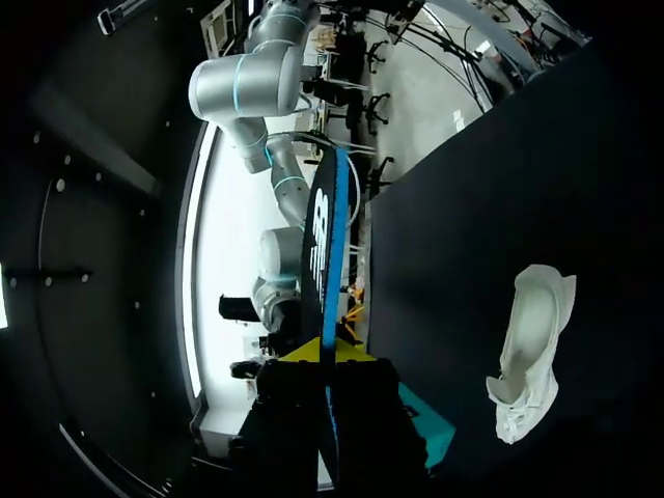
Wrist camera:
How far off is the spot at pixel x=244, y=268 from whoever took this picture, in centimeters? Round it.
299

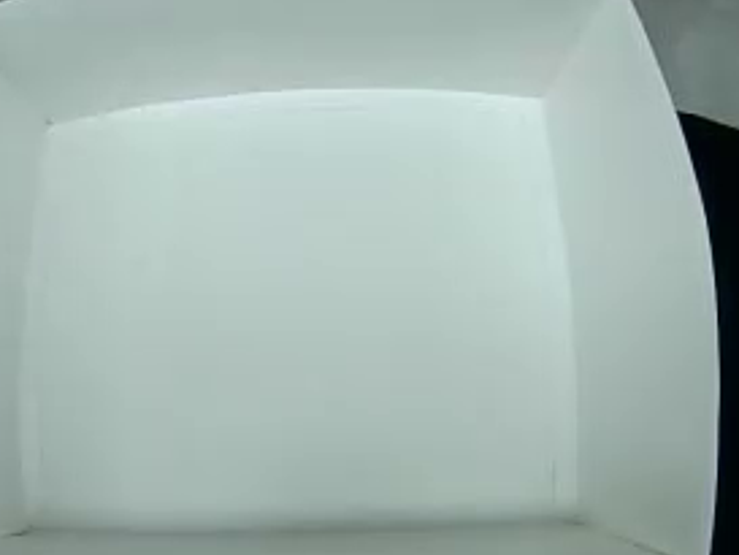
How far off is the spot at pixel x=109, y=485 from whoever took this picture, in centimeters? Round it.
32

